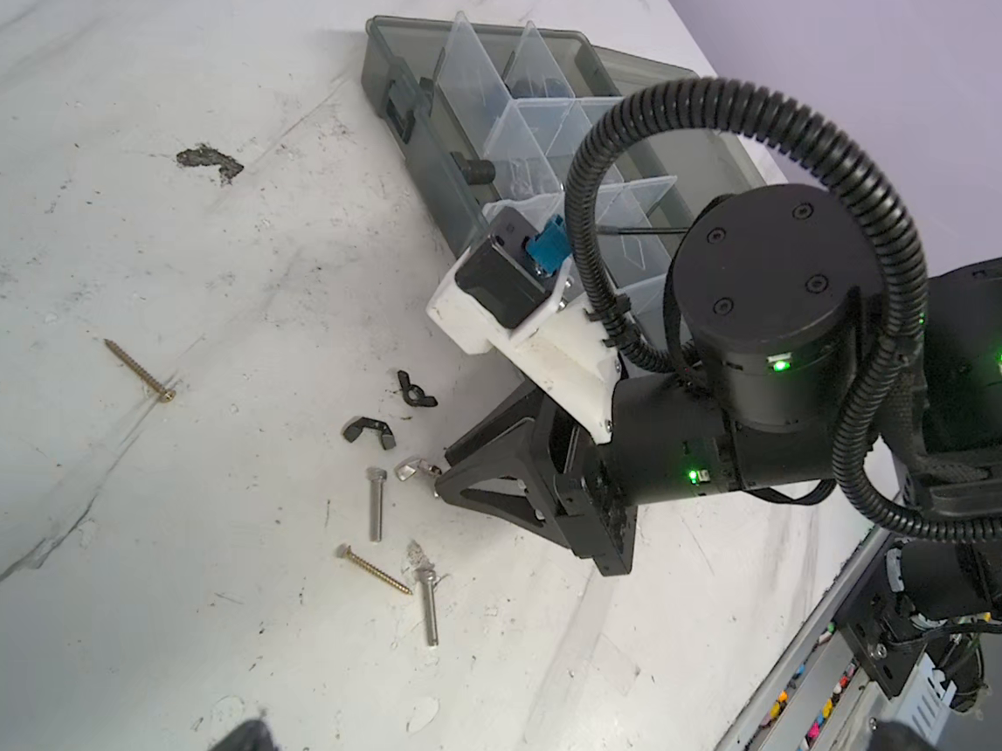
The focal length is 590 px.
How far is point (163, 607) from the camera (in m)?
0.253
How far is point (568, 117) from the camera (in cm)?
44.6
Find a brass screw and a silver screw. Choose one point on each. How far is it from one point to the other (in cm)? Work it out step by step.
Brass screw: at (167, 395), depth ≈ 28.2 cm
Silver screw: at (376, 475), depth ≈ 31.7 cm
Gap across the image ≈ 9.6 cm
Depth gap = 31.7 − 28.2 = 3.5 cm
Straight-line distance = √(gap across the image² + depth gap²) = √(9.6² + 3.5²) = 10.2 cm
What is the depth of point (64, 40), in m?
0.324
